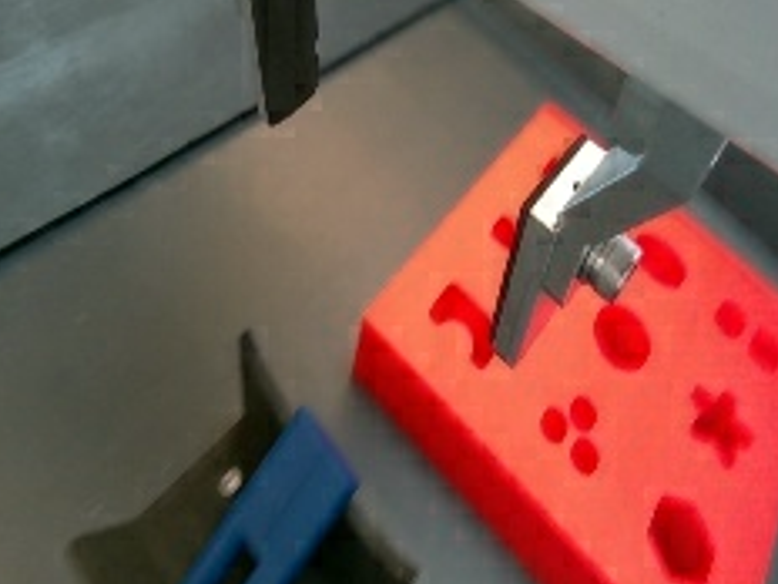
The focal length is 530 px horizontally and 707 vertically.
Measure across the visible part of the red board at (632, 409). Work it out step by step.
True size ≈ 24.2 cm
Edge pixels: (510, 548), (755, 272)
Size in the image = √((755 - 510)² + (548 - 272)²) = 369 px
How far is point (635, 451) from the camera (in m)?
0.293
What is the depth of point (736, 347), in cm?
33.9
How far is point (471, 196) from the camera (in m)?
0.362
